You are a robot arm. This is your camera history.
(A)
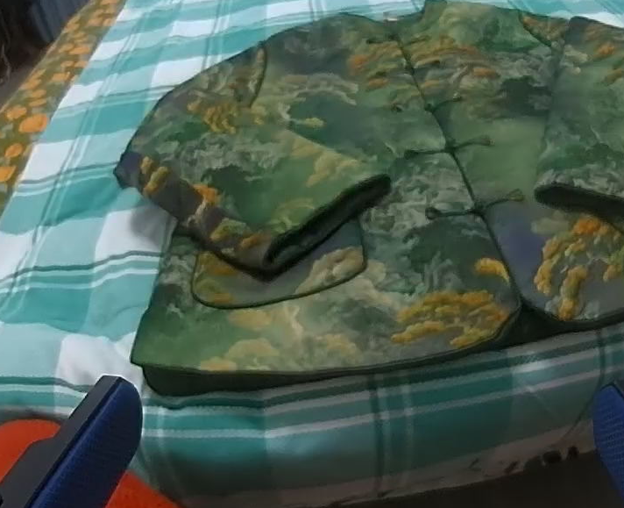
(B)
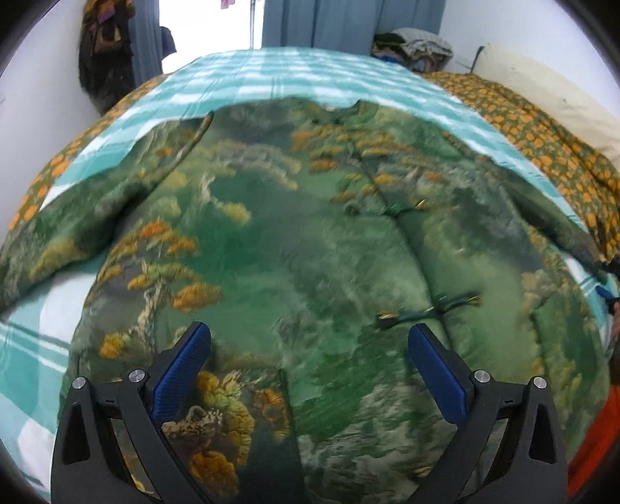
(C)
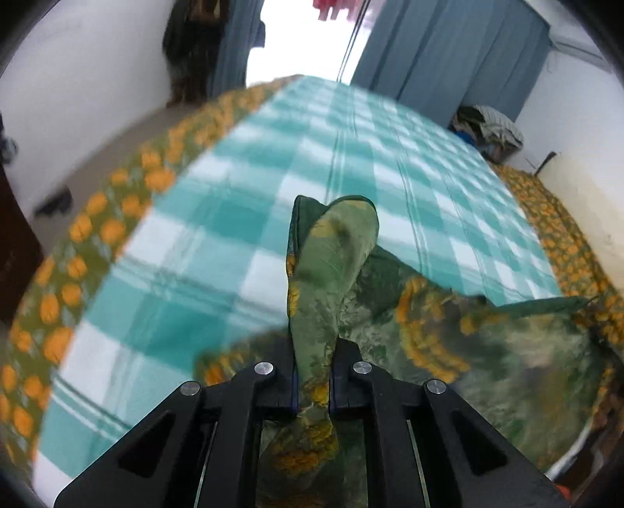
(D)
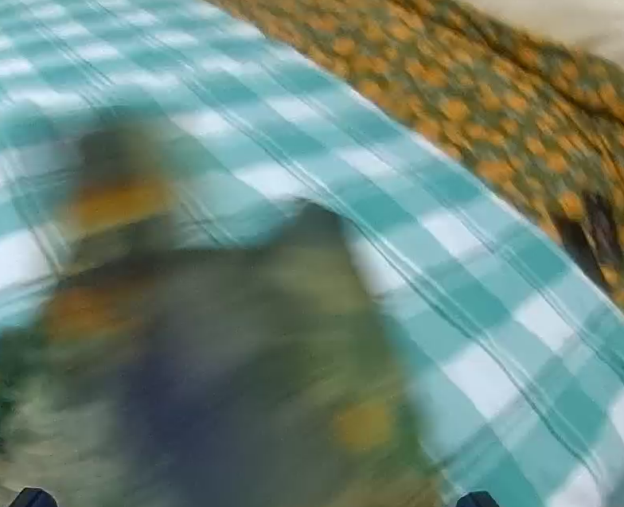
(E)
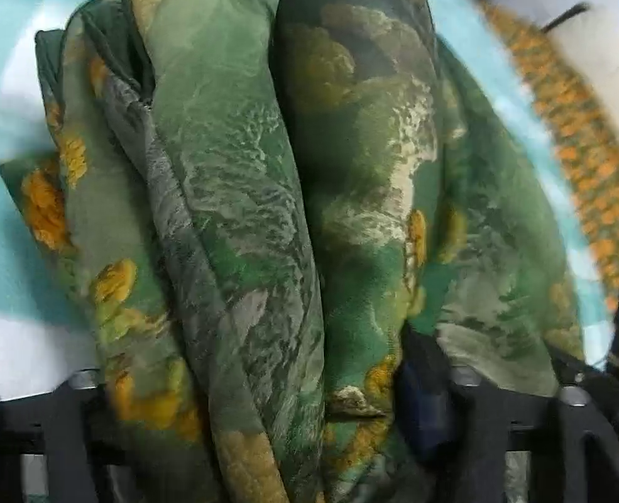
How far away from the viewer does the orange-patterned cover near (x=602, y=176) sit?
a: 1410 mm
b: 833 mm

b

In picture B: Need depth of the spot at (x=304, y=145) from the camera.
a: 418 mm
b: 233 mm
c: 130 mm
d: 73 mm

b

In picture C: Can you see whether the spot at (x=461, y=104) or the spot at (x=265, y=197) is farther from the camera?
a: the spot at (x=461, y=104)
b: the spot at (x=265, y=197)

a

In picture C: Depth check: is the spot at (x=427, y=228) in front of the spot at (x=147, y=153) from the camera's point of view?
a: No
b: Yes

a

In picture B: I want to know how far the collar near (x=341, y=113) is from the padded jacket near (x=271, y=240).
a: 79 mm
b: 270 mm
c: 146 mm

b

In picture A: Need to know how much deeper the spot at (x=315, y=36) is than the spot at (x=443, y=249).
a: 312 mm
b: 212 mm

a

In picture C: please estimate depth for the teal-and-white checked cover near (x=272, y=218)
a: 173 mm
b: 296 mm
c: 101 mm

b

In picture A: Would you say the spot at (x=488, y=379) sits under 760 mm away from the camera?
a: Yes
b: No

a

